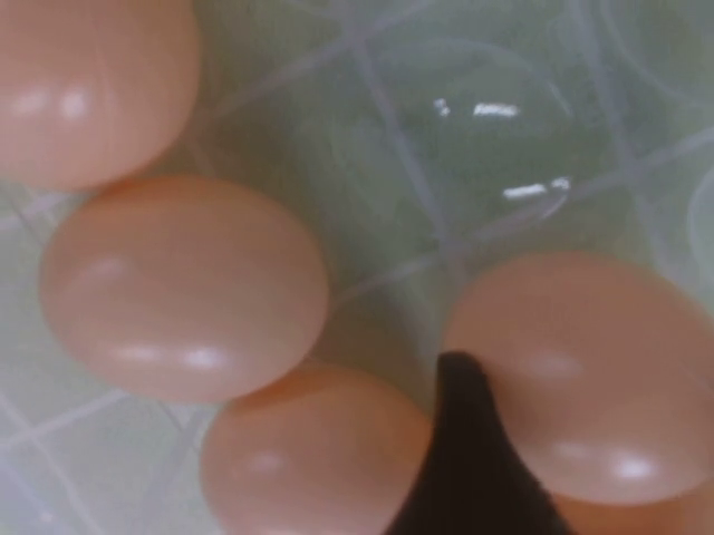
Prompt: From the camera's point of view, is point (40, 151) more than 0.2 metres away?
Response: No

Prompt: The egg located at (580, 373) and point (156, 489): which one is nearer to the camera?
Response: egg located at (580, 373)

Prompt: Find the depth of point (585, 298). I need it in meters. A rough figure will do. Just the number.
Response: 0.12

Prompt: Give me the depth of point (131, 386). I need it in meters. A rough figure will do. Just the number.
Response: 0.13

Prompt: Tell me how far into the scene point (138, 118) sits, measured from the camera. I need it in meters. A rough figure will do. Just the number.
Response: 0.11

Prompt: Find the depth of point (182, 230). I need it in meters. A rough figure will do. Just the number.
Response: 0.12

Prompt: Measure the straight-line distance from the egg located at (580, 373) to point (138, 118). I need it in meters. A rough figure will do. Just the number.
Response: 0.09

